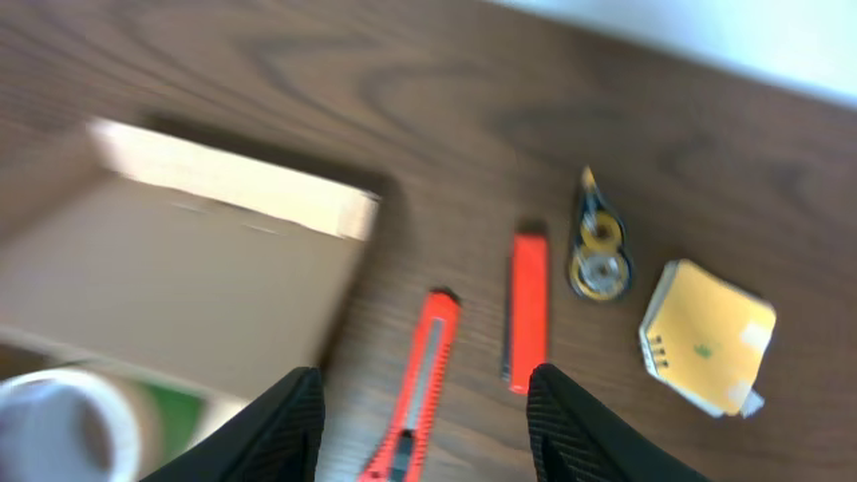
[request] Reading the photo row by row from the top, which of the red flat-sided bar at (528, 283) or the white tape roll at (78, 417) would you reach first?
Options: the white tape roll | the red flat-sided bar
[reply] the red flat-sided bar
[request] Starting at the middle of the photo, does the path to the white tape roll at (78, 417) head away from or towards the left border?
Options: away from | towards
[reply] towards
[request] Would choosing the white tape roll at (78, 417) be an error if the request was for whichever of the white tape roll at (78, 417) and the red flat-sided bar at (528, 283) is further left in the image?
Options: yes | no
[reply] no
